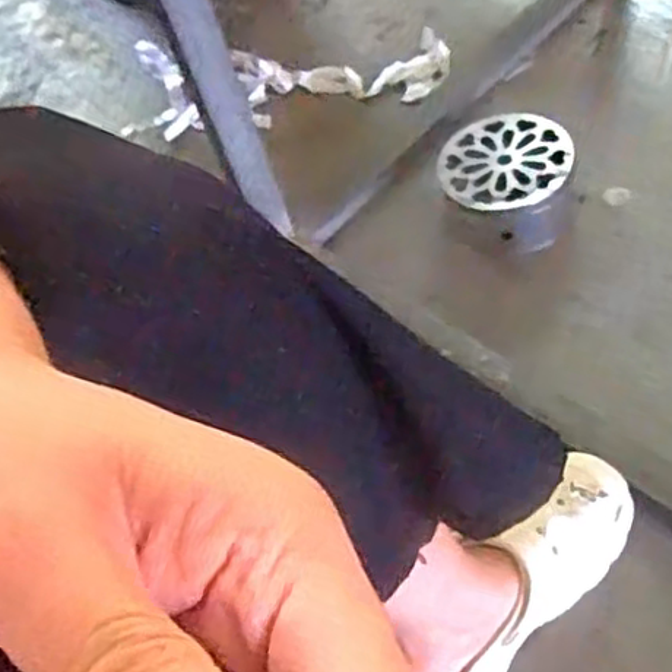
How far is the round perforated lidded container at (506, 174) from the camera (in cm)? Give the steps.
Edges: (435, 164), (576, 164)
Physical span ≈ 14.3 cm
Span in pixels = 576 − 435 = 141 px
Focal length ≈ 880 px
Depth = focal length × physical span ÷ span in pixels = 880 × 14.3 ÷ 141 = 89.2 cm
